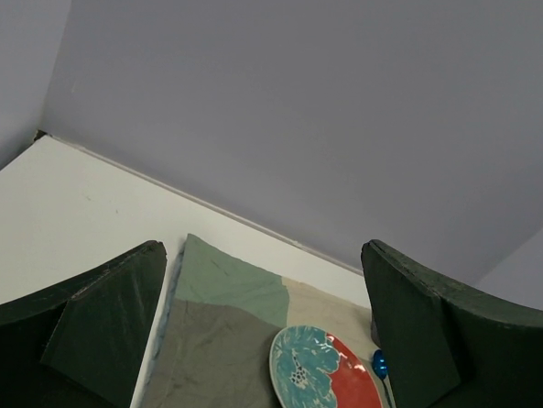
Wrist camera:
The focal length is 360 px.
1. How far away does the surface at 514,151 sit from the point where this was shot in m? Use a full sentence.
From where the picture was taken, the surface at 514,151 is about 0.800 m away.
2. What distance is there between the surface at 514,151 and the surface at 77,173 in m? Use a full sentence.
distance from the surface at 514,151 to the surface at 77,173 is roughly 0.921 m
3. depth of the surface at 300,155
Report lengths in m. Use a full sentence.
The picture puts the surface at 300,155 at a depth of 0.776 m.
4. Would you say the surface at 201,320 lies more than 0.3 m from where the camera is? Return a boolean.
True
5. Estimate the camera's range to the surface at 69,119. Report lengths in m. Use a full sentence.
Looking through the camera, the surface at 69,119 is about 0.706 m away.
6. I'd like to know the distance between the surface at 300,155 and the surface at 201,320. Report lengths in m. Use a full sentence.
A string stretched from the surface at 300,155 to the surface at 201,320 would measure 0.406 m.
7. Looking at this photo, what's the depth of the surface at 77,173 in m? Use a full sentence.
The surface at 77,173 sits 0.656 m from the camera.
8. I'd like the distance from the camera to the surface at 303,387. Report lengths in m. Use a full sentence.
The surface at 303,387 has a depth from the camera of 0.539 m.
